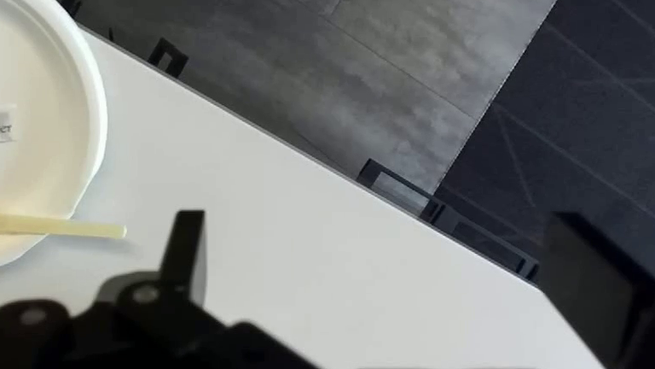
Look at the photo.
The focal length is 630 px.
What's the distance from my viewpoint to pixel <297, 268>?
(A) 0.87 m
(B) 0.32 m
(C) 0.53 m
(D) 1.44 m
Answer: (C) 0.53 m
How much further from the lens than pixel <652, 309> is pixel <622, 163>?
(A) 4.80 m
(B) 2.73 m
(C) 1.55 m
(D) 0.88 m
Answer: (C) 1.55 m
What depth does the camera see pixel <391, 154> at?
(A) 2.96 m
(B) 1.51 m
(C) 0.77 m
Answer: (B) 1.51 m
